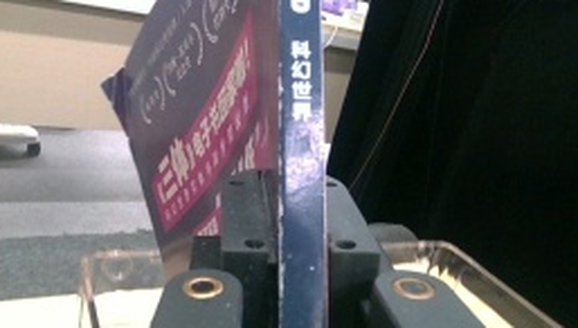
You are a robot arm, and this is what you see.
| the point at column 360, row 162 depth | 1.53 meters. |
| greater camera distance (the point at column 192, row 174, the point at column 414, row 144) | The point at column 414, row 144. |
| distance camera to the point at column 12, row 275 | 1.20 meters. |
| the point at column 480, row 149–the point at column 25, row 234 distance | 1.37 meters. |
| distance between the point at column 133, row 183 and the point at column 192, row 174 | 1.73 meters. |
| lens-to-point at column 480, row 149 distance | 1.52 meters. |
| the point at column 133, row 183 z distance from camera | 1.82 meters. |
